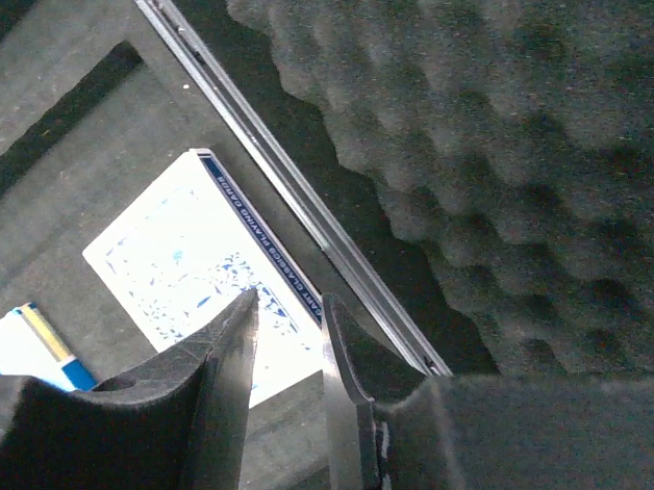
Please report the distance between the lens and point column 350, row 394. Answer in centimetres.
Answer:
Its depth is about 6.8cm.
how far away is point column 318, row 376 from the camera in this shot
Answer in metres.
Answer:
Its depth is about 0.176m.
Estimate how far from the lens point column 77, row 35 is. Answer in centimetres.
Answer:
I'd say 19.0cm.
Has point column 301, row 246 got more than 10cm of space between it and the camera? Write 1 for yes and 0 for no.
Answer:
1
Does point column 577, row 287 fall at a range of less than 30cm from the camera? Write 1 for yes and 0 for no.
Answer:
1
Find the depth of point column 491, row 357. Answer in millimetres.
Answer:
Roughly 174mm.
